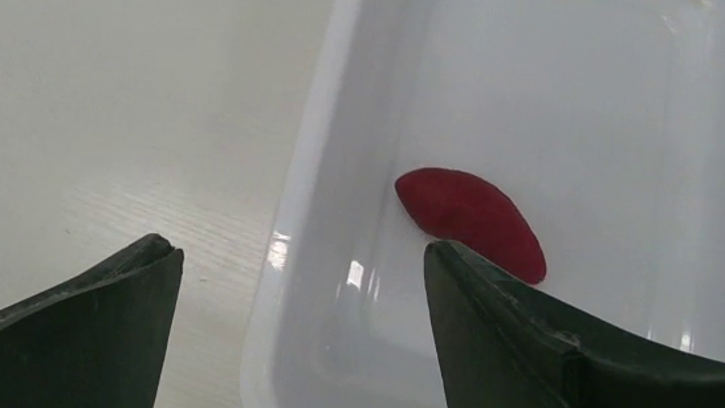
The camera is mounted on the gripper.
Input: Give the along-axis distance from the fingertip plane to the food.
Output: about 14.4 centimetres
Input: Forward gap along the gripper's pointing direction between gripper tips and the white rigid tub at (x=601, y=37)?
Output: about 29.1 centimetres
Input: how much do we shift the wrist sideways to center the fingers on the white rigid tub
Output: right by 23.3 centimetres
